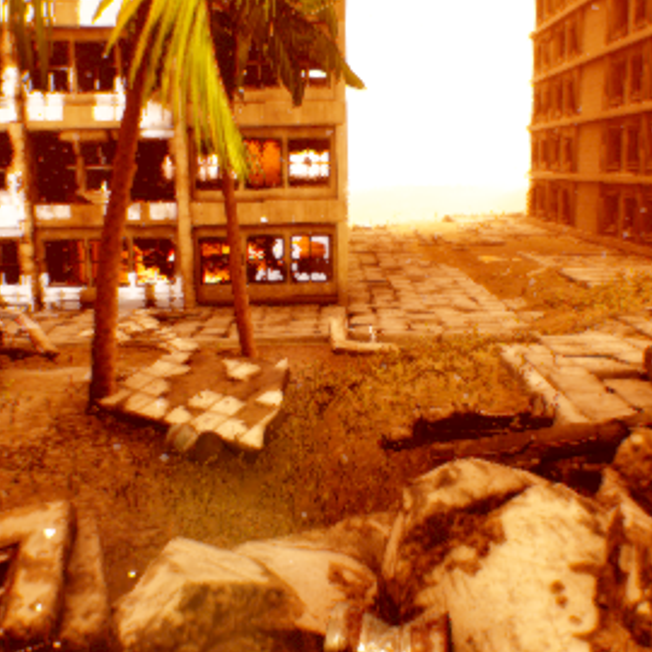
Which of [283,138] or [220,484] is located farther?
[283,138]

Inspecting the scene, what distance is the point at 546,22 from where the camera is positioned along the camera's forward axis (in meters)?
47.8

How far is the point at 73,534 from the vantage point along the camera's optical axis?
6924mm

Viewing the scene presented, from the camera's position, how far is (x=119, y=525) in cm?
973

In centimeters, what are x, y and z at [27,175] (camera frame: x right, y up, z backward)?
(-929, 470, -2392)

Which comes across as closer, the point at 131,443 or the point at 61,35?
the point at 131,443

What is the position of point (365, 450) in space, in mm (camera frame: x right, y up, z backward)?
(581, -1832, -11439)

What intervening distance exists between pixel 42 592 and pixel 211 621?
1.49 m

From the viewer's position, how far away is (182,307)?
25.0m

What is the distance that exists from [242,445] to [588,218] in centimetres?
3476

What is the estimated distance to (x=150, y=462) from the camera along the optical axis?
11.6 m

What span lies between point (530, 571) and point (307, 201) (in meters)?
19.4

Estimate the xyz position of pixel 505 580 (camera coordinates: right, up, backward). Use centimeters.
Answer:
(133, -189, -576)

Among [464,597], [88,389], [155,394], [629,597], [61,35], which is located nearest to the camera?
[629,597]

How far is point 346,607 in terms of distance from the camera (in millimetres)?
5407

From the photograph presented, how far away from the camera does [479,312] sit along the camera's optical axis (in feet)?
76.0

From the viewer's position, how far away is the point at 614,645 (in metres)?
5.12

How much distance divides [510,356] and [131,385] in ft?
23.0

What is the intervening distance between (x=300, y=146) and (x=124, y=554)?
41.4m

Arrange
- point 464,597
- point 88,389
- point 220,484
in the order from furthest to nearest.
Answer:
point 88,389 → point 220,484 → point 464,597

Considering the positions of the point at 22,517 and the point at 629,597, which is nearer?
the point at 629,597

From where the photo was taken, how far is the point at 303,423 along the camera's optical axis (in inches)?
512

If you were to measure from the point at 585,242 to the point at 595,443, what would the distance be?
3444cm
